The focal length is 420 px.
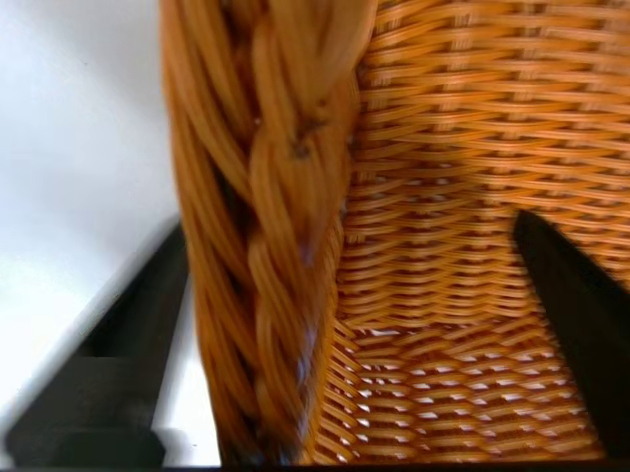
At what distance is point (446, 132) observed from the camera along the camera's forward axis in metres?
0.134

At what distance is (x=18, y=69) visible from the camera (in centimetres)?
11.5

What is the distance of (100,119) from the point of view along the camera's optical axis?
12.5 centimetres

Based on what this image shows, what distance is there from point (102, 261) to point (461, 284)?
0.133 metres

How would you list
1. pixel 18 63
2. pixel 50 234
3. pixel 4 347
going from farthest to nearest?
pixel 4 347
pixel 50 234
pixel 18 63

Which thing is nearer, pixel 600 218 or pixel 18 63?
pixel 18 63

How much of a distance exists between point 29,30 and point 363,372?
0.158 m

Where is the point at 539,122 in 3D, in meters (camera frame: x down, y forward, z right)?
(-0.037, 0.136, 0.074)

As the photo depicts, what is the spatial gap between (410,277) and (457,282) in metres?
0.019

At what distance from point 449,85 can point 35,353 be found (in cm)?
17.9

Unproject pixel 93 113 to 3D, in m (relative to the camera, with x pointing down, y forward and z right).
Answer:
(-0.035, 0.123, -0.063)

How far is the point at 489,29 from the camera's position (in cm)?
12.0

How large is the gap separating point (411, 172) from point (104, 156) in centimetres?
9.6

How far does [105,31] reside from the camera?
0.372ft

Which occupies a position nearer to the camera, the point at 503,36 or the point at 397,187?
the point at 503,36

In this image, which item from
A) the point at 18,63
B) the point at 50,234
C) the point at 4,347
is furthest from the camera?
the point at 4,347

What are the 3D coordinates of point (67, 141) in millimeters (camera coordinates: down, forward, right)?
(-28, 126, -72)

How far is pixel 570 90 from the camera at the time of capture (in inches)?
5.18

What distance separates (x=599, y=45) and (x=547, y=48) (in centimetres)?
1.8

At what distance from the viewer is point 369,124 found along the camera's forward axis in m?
0.132

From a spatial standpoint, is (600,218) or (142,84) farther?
(600,218)

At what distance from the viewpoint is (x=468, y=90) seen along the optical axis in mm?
127

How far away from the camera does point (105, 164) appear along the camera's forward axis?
0.432 feet
